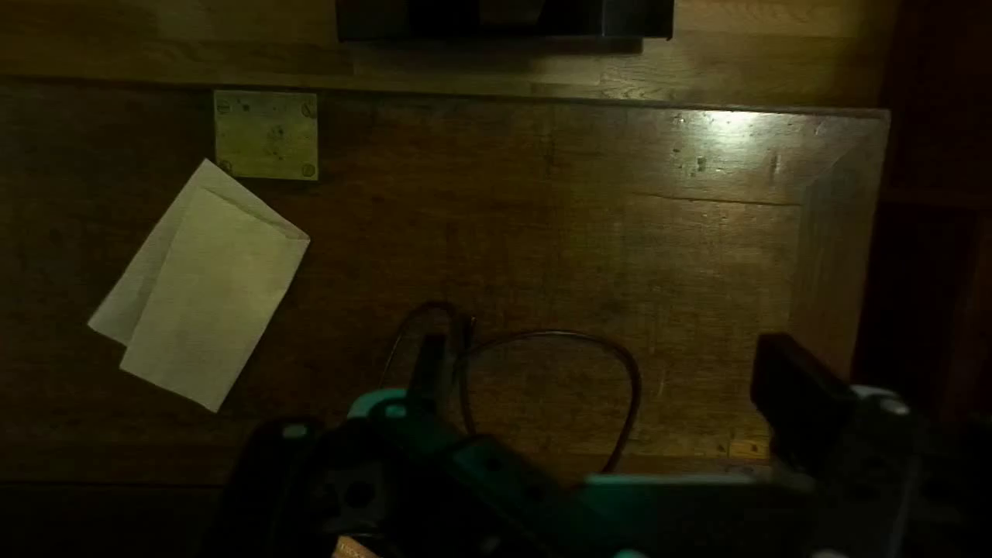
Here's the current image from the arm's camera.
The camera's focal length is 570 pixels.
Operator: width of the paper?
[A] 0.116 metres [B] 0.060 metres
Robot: [A]
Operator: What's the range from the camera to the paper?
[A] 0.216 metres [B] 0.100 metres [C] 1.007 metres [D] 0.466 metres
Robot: [D]
